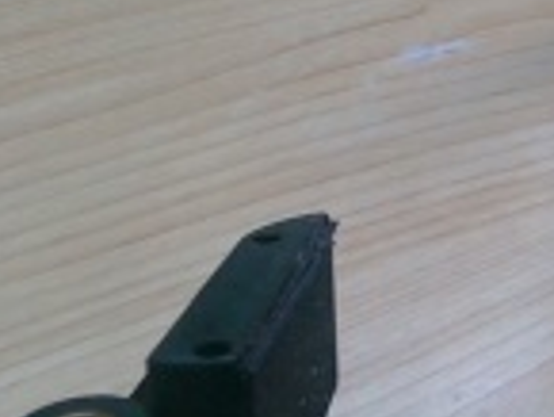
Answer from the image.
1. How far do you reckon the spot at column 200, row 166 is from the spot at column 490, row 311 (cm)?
7.5
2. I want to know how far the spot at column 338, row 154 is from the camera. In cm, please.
19.7
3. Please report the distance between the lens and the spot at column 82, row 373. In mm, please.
159
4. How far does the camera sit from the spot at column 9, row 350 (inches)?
6.5
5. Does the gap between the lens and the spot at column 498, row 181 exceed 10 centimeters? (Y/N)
Y
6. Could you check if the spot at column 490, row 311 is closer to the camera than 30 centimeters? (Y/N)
Y
